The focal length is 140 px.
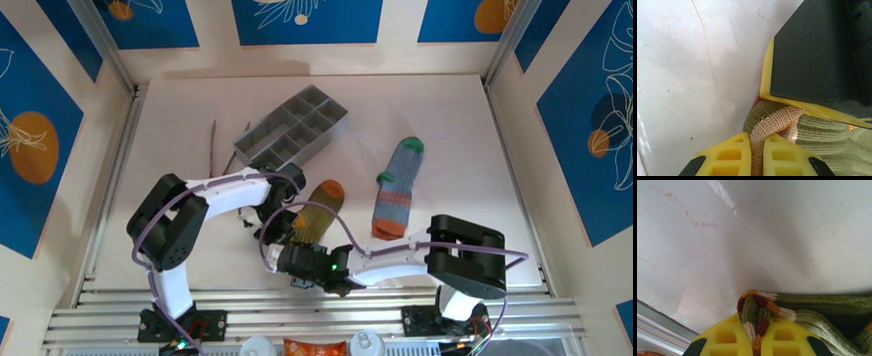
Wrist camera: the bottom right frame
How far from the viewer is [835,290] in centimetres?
7.4

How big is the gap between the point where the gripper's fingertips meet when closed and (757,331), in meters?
0.024

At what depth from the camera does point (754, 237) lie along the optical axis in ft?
0.199

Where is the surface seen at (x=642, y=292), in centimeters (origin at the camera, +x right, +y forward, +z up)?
(-8.8, 11.1, -1.9)

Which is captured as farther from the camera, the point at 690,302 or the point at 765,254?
the point at 690,302

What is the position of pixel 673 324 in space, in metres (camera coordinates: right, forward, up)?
(-0.085, 0.150, -0.059)

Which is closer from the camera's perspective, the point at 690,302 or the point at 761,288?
the point at 761,288

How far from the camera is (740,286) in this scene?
85mm

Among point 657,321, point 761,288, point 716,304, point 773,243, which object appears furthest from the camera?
point 657,321

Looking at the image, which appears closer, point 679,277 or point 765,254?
point 765,254

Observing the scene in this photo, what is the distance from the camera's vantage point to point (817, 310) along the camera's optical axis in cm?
7.8

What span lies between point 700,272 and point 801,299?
0.191ft

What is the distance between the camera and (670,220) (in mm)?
62

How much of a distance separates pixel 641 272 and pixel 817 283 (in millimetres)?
107

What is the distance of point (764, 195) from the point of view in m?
0.049

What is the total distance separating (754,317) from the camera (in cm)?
8.3

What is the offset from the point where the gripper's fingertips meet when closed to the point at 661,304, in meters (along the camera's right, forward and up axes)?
(-0.079, 0.026, 0.004)

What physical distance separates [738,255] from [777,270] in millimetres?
20

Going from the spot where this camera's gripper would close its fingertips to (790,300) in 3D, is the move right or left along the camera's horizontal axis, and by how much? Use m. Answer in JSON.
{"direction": "right", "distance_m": 0.018}

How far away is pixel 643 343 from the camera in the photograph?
20.9 cm

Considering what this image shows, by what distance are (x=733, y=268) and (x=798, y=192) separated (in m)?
0.046

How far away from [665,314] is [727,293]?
0.291 feet

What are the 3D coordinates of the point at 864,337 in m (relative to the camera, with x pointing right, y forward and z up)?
(0.059, 0.077, -0.037)

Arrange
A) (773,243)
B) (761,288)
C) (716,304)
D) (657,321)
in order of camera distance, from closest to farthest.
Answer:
1. (773,243)
2. (761,288)
3. (716,304)
4. (657,321)

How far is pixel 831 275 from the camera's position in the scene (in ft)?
0.222

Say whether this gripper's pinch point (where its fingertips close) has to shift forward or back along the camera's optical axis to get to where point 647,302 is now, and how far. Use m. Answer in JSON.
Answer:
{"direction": "forward", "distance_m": 0.028}

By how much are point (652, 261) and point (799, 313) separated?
0.293 ft
